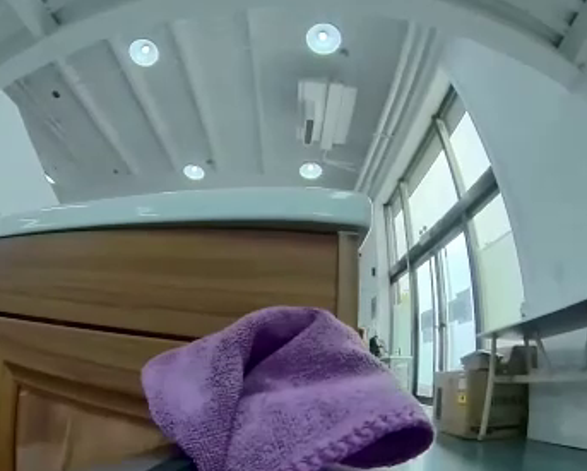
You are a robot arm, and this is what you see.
Give the depth of pixel (435, 107) relative to the camera. Measure in m. No need to be exact.

Around 4.4 metres

How long would a straight line from pixel (426, 256) to pixel (94, 247) be (m)? No need to be exact.

Around 5.0 metres

I'd like the distance from the camera to pixel (426, 256). Measure in m. No need to be exact.

Around 4.5 metres

What is the distance between the camera and pixel (372, 194) (m)? No need to be exact.

Around 6.4 metres

How much distance separates the camera from pixel (105, 377) (m)? No need to be exact.

Around 0.1 metres

Which one is more in the foreground, pixel (358, 136) or pixel (214, 429)?

Pixel (214, 429)

Can you estimate how far pixel (105, 377) is from pixel (214, 429) (m)? No need to be exact.

Around 0.1 metres

